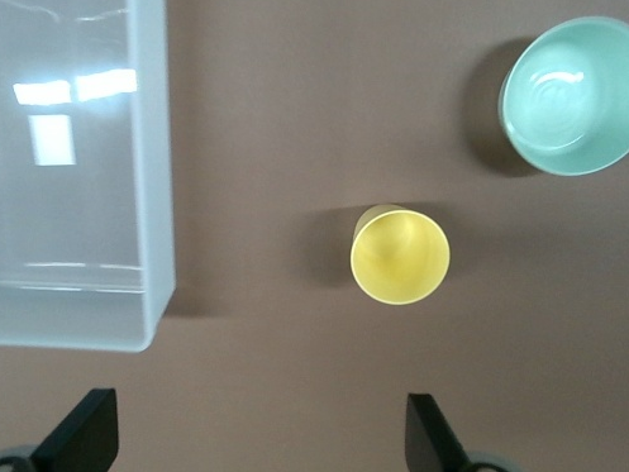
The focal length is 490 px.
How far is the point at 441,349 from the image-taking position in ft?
1.61

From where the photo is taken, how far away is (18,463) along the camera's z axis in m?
0.10

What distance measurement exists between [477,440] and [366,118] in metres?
0.35

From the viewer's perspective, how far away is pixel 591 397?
0.50m

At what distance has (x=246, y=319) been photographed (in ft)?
1.59

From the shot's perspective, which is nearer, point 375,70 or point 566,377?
point 375,70

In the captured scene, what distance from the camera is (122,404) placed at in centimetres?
50.6

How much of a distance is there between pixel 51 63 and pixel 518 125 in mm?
420

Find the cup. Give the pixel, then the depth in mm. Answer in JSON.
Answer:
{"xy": [399, 256], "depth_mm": 463}

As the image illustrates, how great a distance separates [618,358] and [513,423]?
0.12 m

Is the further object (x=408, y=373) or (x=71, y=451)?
(x=408, y=373)

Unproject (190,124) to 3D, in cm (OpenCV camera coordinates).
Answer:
(-11.3, -10.1, 44.0)

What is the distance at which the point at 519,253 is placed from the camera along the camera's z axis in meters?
0.47

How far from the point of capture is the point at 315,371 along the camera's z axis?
1.630ft

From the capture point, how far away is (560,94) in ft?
1.43

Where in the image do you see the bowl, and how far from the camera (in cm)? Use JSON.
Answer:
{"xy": [581, 95], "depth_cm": 43.3}

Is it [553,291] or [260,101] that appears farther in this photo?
[553,291]

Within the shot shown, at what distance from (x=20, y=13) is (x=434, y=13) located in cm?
36.0

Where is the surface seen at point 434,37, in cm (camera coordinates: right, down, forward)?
(10.3, -17.1, 42.4)
